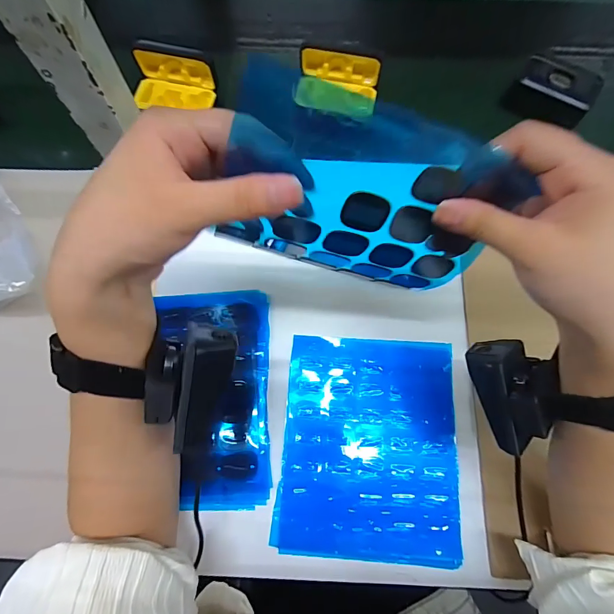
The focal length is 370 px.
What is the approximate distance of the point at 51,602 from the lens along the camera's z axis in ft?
0.582

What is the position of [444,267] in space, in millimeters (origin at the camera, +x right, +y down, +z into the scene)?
(80, -23, 217)

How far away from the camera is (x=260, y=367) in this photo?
1.099 ft

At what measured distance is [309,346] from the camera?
1.118 ft

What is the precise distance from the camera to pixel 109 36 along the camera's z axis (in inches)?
23.57

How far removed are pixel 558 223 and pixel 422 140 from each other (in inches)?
2.75

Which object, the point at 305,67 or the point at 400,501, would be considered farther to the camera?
the point at 305,67

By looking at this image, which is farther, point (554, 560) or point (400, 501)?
point (400, 501)

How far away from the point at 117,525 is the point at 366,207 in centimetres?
24.4

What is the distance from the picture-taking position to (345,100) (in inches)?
15.97

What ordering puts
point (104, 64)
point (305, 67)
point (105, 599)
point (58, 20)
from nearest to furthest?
point (105, 599) < point (58, 20) < point (104, 64) < point (305, 67)

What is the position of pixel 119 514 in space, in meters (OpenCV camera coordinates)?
(-0.119, 0.132, 0.225)

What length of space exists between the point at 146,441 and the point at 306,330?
0.187m

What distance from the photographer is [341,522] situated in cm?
29.9

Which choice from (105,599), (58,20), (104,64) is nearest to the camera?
(105,599)

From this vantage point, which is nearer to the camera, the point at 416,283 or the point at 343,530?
the point at 416,283

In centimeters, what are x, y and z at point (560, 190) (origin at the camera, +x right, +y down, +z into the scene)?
(11.1, -5.1, 16.4)

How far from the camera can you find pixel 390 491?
12.07 inches

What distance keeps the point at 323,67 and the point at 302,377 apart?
0.328m

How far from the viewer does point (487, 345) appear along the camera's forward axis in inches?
9.28

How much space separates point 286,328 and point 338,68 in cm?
28.4

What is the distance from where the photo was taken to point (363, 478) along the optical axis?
0.310 m

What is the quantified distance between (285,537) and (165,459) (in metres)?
0.131
